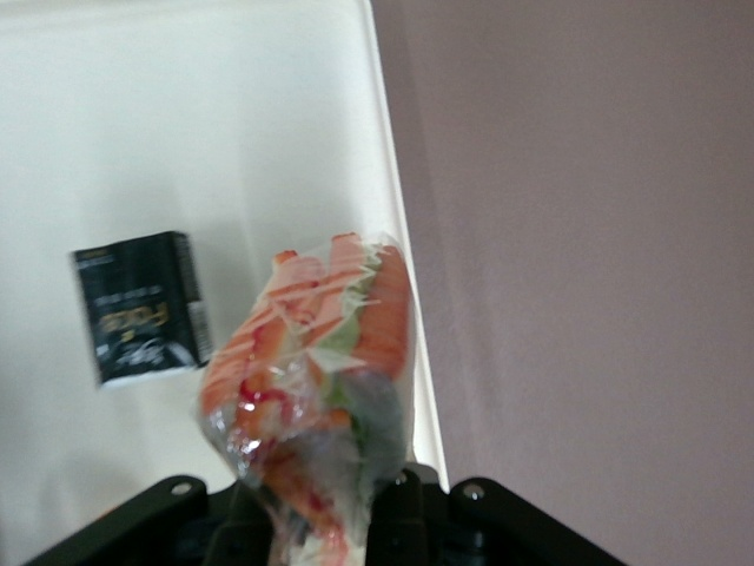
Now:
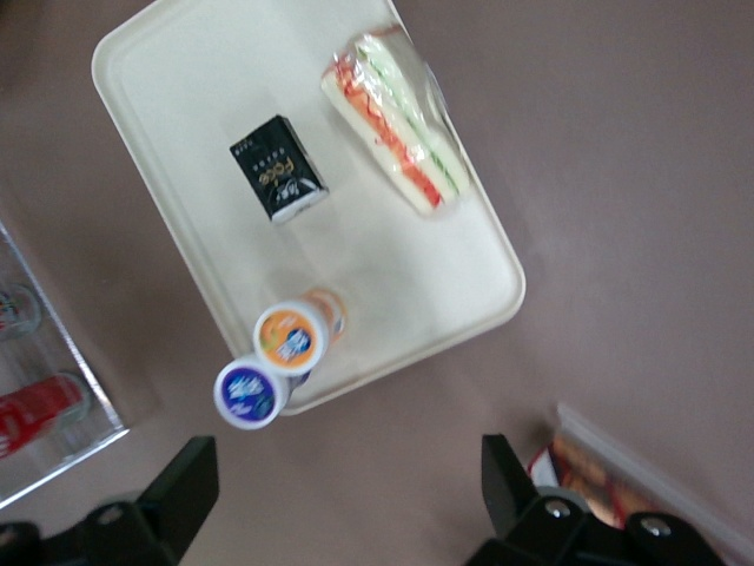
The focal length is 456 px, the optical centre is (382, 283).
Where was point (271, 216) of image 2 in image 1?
[102, 382]
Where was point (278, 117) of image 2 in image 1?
[171, 234]
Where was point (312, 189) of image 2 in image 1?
[184, 363]
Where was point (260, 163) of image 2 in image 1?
[114, 296]
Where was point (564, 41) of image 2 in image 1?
[593, 269]
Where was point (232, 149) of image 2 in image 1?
[79, 256]
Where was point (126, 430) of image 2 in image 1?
out of view
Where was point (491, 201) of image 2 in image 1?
[443, 446]
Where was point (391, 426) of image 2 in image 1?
out of view
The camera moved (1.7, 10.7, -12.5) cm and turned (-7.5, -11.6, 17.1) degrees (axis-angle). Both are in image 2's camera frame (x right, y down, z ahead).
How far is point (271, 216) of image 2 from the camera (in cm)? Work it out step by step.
In image 1: (102, 382)
Lens distortion: small
With the camera's turn undone = (102, 382) rotated by (7.5, 11.6, -17.1) degrees = (248, 372)
Disparity in y = 372 - 216 = 156 px
Pixels from centre = 372 - 283 = 89 px
Depth = (focal length × move down - pixels from centre × move ahead) / disparity = (456 × 10.7 - 89 × (-12.5)) / 156 = (4879.2 - (-1112.5)) / 156 = 5991.7 / 156 = 38.4 cm
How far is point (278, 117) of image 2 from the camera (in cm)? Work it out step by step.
In image 1: (171, 234)
Lens distortion: small
With the camera's turn undone = (171, 234) rotated by (7.5, 11.6, -17.1) degrees = (258, 227)
Disparity in y = 227 - 117 = 110 px
Pixels from centre = 227 - 283 = -56 px
Depth = (focal length × move down - pixels from centre × move ahead) / disparity = (456 × 10.7 - (-56) × (-12.5)) / 110 = (4879.2 - 700) / 110 = 4179.2 / 110 = 38.0 cm
